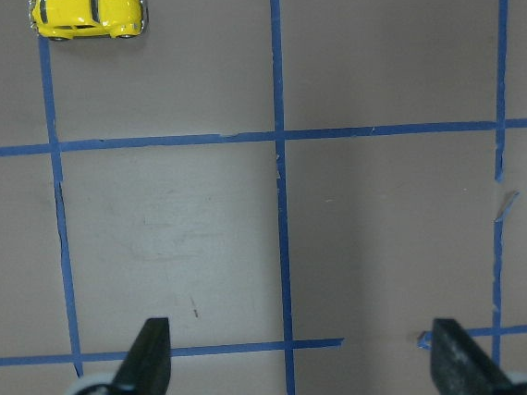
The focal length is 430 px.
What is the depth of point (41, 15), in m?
0.40
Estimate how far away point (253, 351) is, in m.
0.48
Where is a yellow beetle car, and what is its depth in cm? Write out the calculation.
Location: (63, 13)
Opposite edges: (29, 15), (147, 11)
Apparent span = sqrt((147 - 29)^2 + (15 - 11)^2) = 118 px
Real span ≈ 11.1 cm
Distance = focal length * real span / apparent span = 430 * 11.1 / 118 = 40.4 cm
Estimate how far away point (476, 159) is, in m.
0.46
